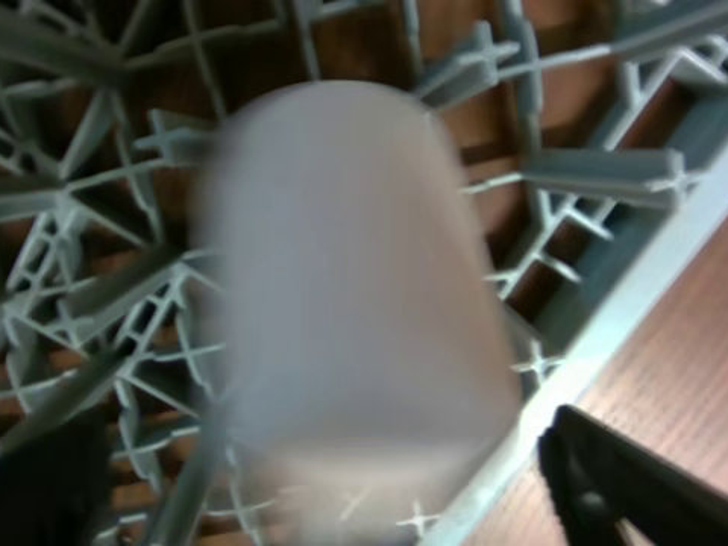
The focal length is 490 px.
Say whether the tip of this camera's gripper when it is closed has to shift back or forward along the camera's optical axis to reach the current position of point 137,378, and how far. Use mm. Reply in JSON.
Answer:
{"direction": "forward", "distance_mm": 107}

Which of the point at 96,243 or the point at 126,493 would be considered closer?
the point at 96,243

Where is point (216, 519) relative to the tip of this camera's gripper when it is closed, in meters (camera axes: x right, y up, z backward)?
(-0.062, -0.084, -0.136)

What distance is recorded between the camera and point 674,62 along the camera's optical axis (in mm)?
185

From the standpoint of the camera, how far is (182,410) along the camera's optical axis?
206 mm

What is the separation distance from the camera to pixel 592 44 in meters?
0.195

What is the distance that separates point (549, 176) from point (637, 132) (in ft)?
0.197

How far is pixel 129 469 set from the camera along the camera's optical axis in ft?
0.734

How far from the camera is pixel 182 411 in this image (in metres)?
0.209

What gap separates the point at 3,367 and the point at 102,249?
0.070 metres

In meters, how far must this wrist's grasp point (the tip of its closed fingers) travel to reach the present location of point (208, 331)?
0.116

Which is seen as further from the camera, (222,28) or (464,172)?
(464,172)

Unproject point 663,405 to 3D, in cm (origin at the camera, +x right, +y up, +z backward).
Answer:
(13.6, -6.1, -23.7)

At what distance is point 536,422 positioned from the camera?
20.4 centimetres

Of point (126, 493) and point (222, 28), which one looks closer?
point (222, 28)

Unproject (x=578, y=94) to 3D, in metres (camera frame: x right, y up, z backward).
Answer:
(0.083, 0.070, -0.199)

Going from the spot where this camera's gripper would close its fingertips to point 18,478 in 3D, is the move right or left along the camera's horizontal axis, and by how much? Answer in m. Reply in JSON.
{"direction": "left", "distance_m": 0.037}

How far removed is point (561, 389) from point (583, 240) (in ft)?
0.199

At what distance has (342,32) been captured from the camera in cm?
18.3

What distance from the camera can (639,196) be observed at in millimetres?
128

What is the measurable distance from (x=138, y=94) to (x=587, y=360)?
0.201 meters

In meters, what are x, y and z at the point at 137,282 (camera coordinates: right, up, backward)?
(-0.073, -0.003, -0.152)

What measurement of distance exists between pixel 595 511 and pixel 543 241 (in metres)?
0.130

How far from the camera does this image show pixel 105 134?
0.183 m

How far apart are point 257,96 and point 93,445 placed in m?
0.142

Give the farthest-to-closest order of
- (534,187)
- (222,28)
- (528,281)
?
1. (528,281)
2. (534,187)
3. (222,28)

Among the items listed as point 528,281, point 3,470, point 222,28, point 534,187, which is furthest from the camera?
point 528,281
